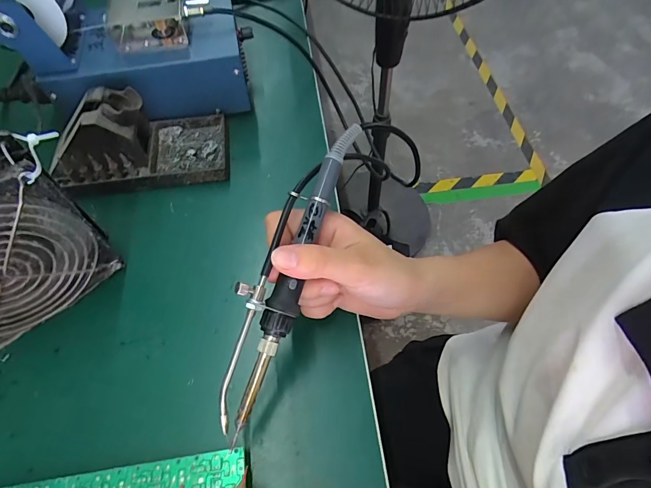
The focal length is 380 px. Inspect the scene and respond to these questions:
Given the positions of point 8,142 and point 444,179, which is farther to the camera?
point 444,179

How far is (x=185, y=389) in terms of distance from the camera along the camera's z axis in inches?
10.48

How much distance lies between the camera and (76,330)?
285mm

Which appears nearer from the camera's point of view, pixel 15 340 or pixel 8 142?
pixel 8 142

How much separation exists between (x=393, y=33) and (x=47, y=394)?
2.238 feet

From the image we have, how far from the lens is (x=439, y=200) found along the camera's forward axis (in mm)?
1287

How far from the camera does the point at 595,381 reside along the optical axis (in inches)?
8.70

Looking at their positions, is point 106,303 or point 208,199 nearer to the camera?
point 106,303

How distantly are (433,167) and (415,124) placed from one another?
221 mm

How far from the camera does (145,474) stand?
0.228 metres

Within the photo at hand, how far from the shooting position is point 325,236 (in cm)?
25.3

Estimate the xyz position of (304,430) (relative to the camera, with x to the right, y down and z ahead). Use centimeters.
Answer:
(-1.4, 12.4, 25.3)

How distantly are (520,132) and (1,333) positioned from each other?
1.633 metres

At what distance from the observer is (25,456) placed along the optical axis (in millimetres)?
241

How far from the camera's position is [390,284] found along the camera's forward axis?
24.4cm

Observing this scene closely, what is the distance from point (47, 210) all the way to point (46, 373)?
0.393 ft

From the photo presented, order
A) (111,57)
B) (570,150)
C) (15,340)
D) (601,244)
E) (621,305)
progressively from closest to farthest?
(621,305) → (601,244) → (15,340) → (111,57) → (570,150)

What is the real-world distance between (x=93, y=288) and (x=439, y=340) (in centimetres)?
37.0

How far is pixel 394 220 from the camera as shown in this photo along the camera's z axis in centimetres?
120.3

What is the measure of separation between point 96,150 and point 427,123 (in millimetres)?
1374

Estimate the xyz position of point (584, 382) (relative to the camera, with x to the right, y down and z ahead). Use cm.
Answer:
(15.2, 8.2, 22.4)

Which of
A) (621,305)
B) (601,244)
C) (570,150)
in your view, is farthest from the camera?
(570,150)

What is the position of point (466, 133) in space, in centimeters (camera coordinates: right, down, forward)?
(54.7, -43.0, 147.6)
